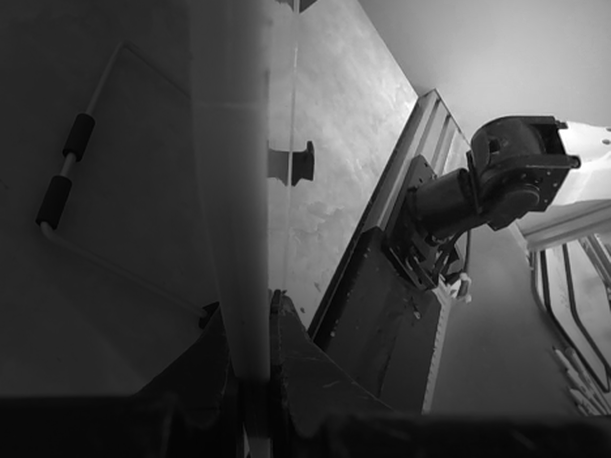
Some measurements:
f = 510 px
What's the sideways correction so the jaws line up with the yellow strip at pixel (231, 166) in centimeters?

0.3 cm to the left

